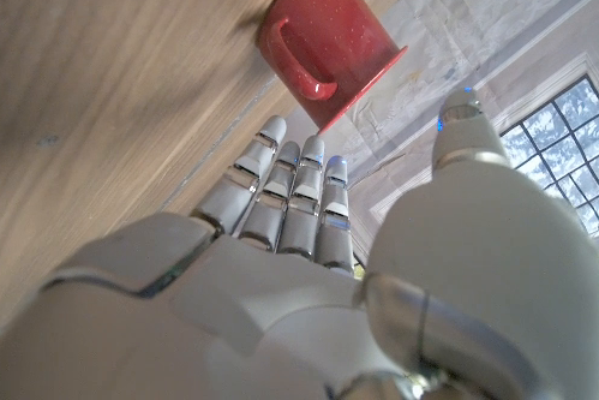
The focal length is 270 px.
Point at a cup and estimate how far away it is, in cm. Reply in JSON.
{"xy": [328, 47], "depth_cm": 17.5}
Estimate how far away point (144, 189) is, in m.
0.27
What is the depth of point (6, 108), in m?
0.10
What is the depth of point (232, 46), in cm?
18.1
